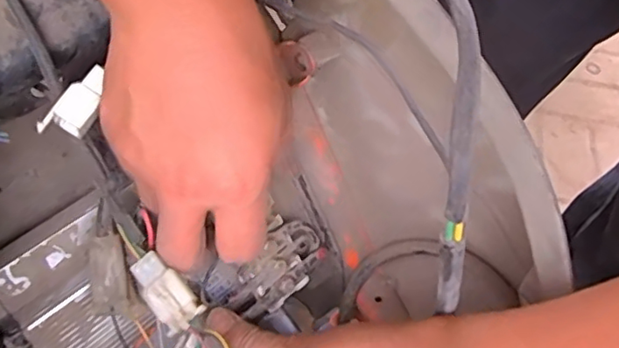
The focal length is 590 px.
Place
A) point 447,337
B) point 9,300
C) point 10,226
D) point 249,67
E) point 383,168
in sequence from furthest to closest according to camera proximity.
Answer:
point 383,168 → point 10,226 → point 9,300 → point 249,67 → point 447,337

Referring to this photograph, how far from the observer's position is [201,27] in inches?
8.81

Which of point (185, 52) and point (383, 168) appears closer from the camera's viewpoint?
point (185, 52)

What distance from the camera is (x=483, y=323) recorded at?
208 millimetres

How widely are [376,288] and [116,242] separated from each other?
17.6cm

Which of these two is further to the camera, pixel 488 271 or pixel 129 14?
pixel 488 271

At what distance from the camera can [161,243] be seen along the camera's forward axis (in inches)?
10.44

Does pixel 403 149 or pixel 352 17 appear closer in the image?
pixel 352 17

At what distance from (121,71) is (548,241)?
0.177 m

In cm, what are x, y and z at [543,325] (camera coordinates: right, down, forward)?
(7.5, 4.9, 19.3)

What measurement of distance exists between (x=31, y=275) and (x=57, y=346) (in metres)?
0.037

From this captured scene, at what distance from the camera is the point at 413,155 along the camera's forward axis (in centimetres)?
34.3

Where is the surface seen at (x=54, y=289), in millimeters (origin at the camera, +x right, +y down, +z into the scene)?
(-127, 58, 293)

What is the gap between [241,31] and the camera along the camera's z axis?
23.1cm

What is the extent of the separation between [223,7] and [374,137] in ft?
0.495

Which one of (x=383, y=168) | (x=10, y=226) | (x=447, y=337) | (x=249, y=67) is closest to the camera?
(x=447, y=337)

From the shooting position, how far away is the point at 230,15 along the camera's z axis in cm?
22.7

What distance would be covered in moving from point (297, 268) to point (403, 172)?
8.5 centimetres

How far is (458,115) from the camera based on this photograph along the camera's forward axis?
0.172 meters

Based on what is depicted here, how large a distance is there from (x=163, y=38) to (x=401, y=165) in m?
0.176

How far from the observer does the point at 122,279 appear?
0.274m

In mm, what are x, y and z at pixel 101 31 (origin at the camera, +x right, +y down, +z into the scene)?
(-104, -72, 295)

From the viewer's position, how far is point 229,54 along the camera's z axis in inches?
9.12
